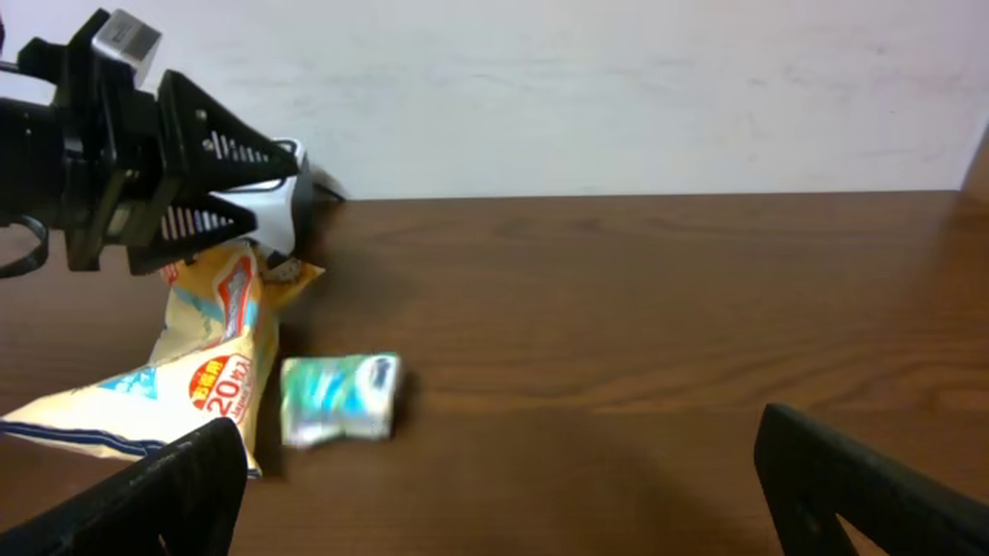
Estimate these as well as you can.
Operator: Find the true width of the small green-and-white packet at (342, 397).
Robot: About 66 millimeters.
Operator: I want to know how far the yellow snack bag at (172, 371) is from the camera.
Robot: About 276 millimeters.
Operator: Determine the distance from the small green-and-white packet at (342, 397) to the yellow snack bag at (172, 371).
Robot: About 93 millimeters.
